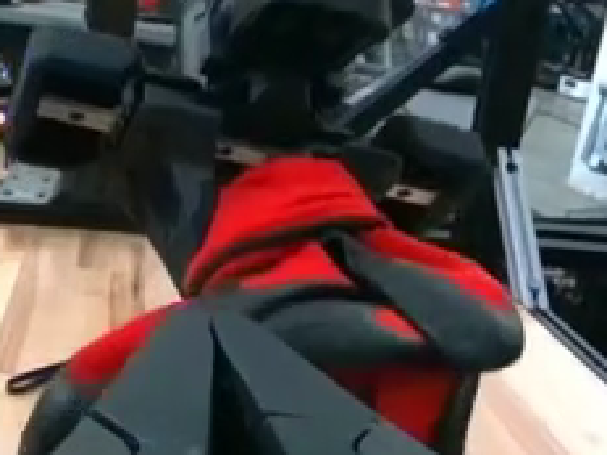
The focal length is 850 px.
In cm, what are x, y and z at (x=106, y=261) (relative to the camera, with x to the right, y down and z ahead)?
(-15.8, 2.8, 66.7)

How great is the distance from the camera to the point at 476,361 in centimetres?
20.1

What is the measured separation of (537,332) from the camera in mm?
677

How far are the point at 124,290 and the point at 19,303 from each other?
0.08 m

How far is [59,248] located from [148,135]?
0.41 meters

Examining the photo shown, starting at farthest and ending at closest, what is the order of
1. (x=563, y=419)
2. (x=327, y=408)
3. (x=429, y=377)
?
(x=563, y=419), (x=429, y=377), (x=327, y=408)

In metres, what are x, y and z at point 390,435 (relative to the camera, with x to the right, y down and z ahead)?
(0.007, 0.017, 0.075)

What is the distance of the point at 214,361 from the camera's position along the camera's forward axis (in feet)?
0.29

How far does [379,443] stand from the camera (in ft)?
0.24

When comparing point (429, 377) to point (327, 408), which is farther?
point (429, 377)

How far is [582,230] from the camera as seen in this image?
89.1 cm

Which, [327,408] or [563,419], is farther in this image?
[563,419]

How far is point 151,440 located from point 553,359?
60.3 cm

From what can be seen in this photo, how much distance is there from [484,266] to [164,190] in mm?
548

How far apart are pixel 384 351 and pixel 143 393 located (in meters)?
0.12

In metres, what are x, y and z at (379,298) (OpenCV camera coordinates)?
(0.017, 0.017, 0.212)

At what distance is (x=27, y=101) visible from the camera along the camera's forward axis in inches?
12.09

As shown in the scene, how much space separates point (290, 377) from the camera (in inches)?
3.39

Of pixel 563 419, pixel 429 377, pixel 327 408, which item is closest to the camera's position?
pixel 327 408

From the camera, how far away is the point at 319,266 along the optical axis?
221 millimetres

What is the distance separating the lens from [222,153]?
0.29m

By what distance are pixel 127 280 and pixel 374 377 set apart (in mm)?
470
